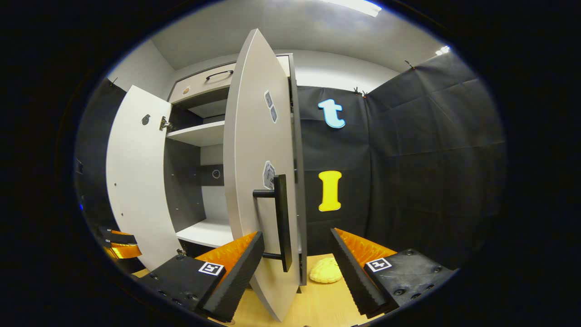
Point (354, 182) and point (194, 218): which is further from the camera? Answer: point (354, 182)
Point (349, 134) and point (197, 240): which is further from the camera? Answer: point (349, 134)
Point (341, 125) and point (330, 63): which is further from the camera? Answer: point (330, 63)
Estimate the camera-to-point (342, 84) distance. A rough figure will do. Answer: roughly 49 in
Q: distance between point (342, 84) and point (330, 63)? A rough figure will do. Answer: roughly 17 in
